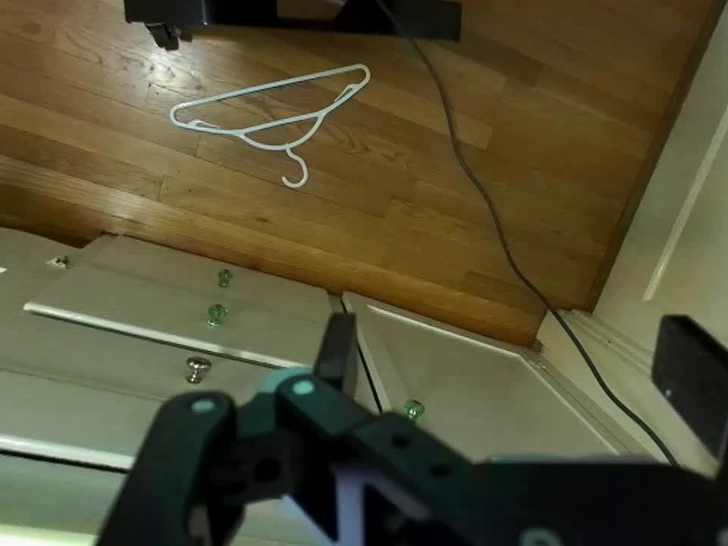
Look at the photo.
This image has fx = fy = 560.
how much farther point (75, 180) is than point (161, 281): 0.17m.
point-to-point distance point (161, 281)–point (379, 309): 0.51m.
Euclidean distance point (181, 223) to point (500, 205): 0.75m.
